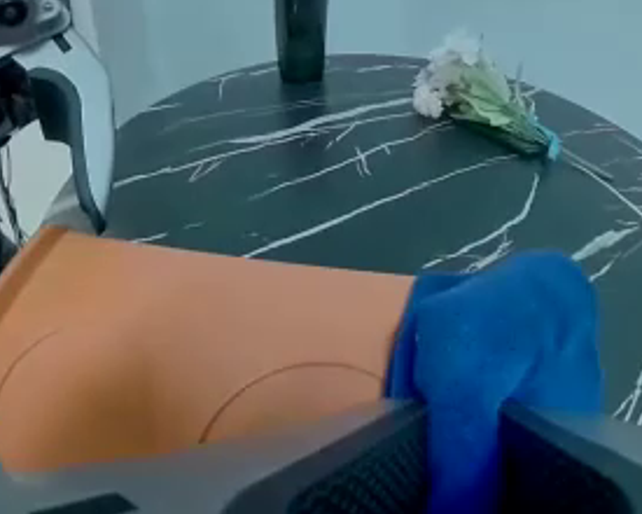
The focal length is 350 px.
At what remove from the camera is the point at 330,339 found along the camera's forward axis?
146mm

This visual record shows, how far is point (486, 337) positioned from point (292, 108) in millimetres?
431

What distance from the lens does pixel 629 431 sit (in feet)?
0.189

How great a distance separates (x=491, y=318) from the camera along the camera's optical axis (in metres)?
0.097

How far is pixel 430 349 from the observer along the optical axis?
3.99 inches

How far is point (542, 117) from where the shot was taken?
1.449ft

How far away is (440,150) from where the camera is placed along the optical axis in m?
0.372

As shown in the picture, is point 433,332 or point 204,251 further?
point 204,251

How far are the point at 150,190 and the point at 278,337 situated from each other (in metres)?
0.263

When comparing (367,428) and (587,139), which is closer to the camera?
(367,428)

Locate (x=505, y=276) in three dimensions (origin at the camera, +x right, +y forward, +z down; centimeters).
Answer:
(5.8, 10.3, 0.7)

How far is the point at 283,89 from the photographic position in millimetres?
501

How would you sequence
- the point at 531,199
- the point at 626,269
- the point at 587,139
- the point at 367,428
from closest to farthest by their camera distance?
the point at 367,428 → the point at 626,269 → the point at 531,199 → the point at 587,139

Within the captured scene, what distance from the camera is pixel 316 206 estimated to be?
0.314 metres

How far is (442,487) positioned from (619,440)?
52mm

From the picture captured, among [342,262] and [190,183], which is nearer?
[342,262]

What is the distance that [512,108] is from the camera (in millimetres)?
364

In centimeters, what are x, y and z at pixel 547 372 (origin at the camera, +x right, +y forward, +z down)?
(6.8, 9.3, 3.9)

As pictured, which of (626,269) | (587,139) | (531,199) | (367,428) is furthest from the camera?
(587,139)

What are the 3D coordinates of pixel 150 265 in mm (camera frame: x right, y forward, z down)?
(-84, 183, 5)

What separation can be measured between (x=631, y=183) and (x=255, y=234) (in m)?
0.435

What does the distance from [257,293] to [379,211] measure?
0.168 meters

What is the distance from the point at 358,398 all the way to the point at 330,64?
0.592m
